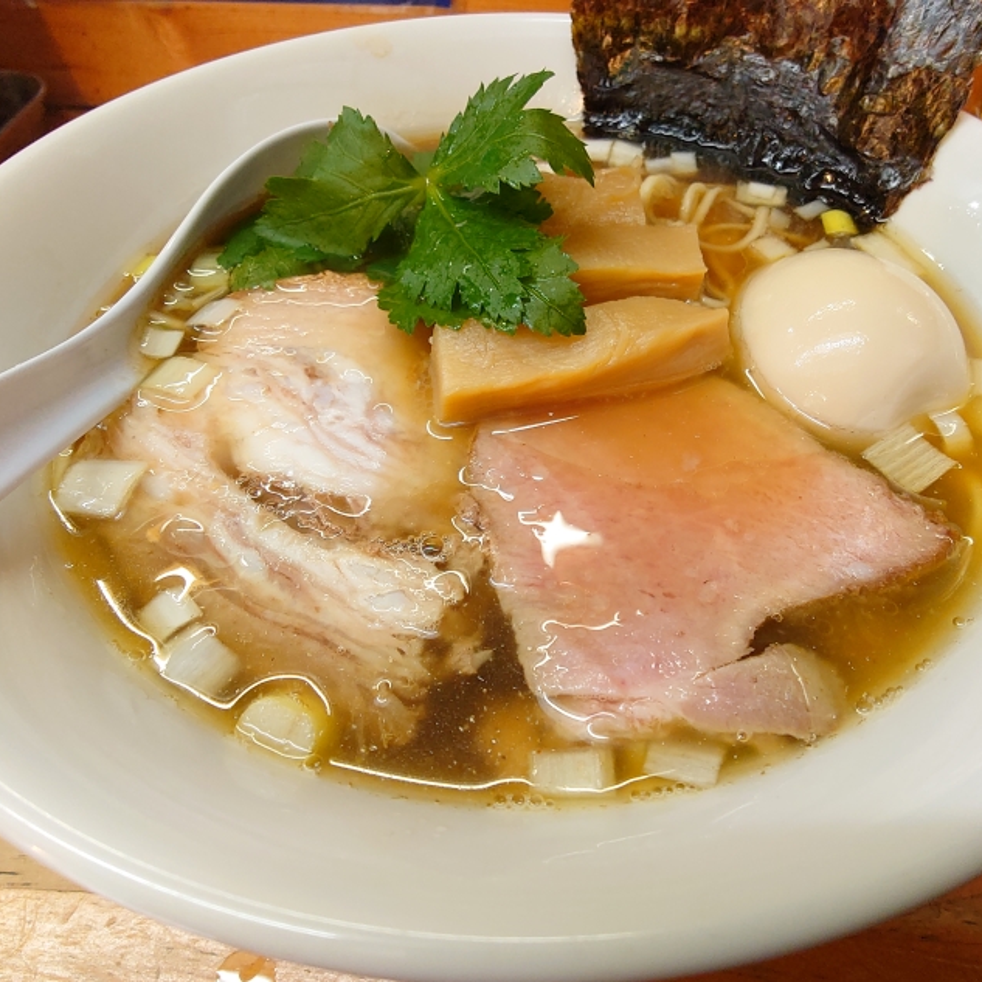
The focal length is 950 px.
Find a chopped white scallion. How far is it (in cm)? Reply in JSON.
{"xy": [908, 459], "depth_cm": 18.4}
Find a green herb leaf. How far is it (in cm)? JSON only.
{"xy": [432, 217], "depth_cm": 18.1}
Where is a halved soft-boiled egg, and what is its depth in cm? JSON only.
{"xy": [849, 342], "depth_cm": 18.4}
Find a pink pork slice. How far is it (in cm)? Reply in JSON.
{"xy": [681, 556], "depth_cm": 16.6}
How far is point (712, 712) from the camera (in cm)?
15.0
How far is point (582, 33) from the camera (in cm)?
21.6
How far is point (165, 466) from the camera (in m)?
0.173
